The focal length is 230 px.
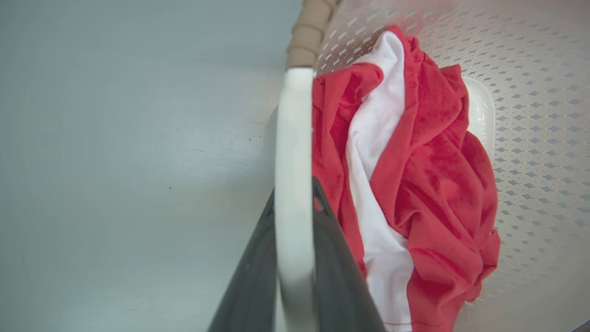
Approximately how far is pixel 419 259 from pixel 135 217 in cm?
24.8

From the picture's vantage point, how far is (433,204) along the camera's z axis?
6.13 inches

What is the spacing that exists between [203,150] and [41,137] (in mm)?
153

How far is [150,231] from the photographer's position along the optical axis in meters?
0.218

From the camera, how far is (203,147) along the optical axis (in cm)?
22.1

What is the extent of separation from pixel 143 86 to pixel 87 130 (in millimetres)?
67

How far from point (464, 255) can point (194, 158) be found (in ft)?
0.767

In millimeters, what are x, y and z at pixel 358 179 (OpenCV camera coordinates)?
(44, 13, 153)

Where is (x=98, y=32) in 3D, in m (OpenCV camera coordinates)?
(-0.183, -0.120, 0.201)

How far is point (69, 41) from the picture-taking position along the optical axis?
0.652 feet

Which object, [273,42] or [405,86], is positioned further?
[273,42]

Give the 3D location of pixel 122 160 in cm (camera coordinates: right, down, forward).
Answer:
(-16.5, 0.0, 21.3)

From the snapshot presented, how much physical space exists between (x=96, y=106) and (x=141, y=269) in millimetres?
164

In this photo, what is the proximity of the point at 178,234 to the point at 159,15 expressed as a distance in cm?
21.1

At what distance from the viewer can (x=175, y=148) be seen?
8.60 inches

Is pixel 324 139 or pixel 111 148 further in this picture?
pixel 111 148

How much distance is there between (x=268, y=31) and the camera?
21.8 centimetres

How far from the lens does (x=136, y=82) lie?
0.209 metres

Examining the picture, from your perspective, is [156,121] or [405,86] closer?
[405,86]

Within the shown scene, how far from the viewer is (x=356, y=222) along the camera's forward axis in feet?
0.513

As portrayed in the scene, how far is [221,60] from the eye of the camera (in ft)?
0.707
